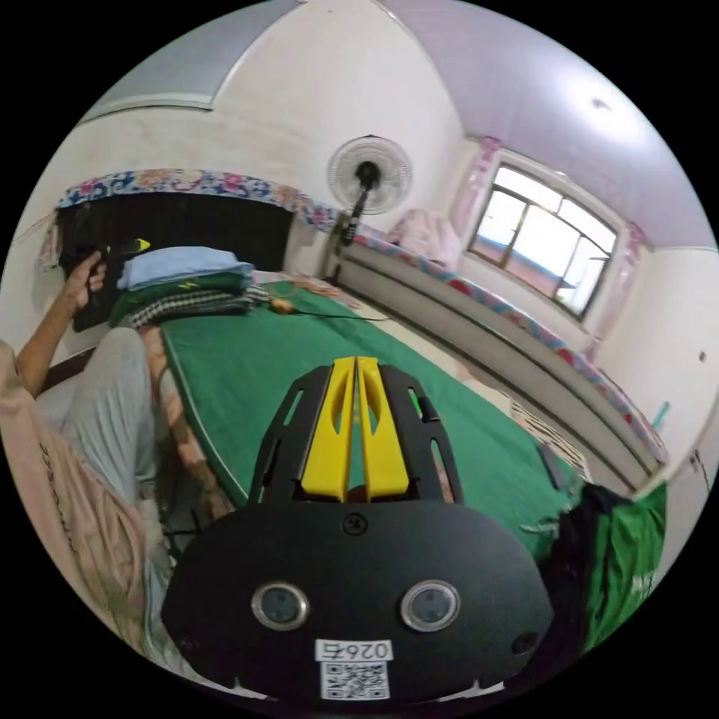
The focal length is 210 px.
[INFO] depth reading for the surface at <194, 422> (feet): 1.2
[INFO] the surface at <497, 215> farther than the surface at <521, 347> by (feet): 3.6
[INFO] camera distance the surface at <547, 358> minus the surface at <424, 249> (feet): -3.5
